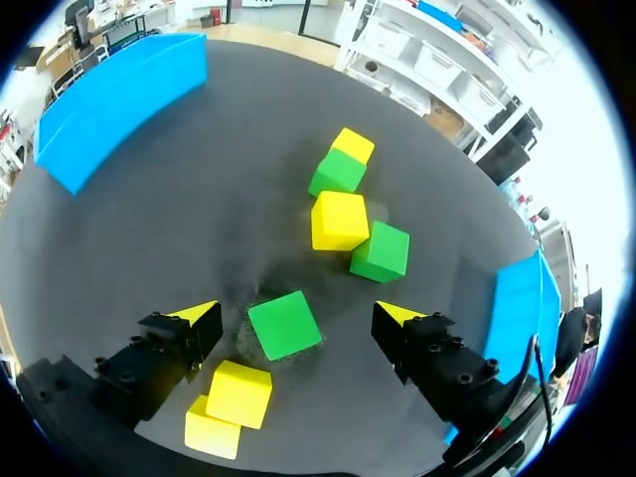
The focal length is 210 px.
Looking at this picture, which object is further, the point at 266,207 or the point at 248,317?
the point at 266,207

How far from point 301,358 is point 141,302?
113mm

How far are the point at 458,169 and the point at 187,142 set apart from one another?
323mm

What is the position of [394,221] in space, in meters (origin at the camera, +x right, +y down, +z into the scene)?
(0.074, -0.009, 0.164)

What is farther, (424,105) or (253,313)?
(424,105)

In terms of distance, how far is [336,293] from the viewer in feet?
0.437

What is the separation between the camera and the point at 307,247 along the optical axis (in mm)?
142

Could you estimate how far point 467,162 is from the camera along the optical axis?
0.236m

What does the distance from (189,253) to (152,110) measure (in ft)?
0.594

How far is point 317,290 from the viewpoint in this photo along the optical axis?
0.132 metres

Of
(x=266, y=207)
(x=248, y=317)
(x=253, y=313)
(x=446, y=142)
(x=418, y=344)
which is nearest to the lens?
(x=418, y=344)

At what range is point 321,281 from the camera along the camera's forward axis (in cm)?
13.5

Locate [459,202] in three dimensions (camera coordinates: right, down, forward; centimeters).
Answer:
(18.0, -3.4, 19.5)

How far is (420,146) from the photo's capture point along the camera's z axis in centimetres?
21.7

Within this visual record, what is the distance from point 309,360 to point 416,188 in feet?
0.588

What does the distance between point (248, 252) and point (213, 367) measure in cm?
8.0

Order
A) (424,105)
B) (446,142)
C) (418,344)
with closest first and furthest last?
(418,344) < (446,142) < (424,105)

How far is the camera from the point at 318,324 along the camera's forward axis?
123 mm

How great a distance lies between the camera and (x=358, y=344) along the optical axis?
0.400ft

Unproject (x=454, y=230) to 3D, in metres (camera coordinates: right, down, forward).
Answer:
(0.154, -0.002, 0.177)

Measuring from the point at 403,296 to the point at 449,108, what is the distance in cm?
152.7

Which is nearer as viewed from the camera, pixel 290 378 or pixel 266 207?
pixel 290 378

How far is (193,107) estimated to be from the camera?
17.7 centimetres
